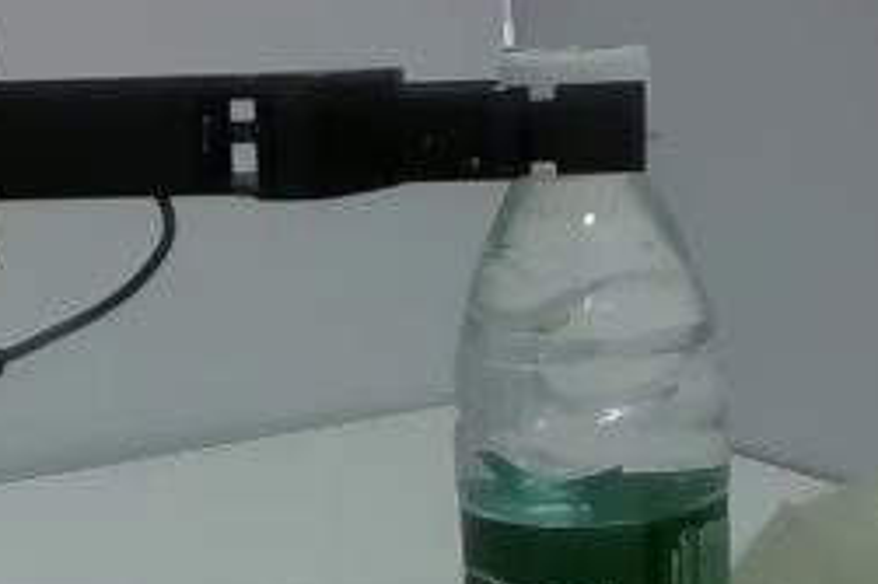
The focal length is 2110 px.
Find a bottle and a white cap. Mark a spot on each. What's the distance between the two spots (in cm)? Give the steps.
Bottle: at (589, 400), depth ≈ 43.9 cm
White cap: at (529, 68), depth ≈ 43.7 cm
Offset in the image plane ≈ 6.9 cm
Depth offset = 43.9 - 43.7 = 0.2 cm
Straight-line distance = sqrt(offset in the image plane^2 + depth offset^2) = sqrt(6.9^2 + 0.2^2) = 6.9 cm
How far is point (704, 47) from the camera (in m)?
0.811
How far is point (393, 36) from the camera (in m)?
0.915
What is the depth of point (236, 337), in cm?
91.7
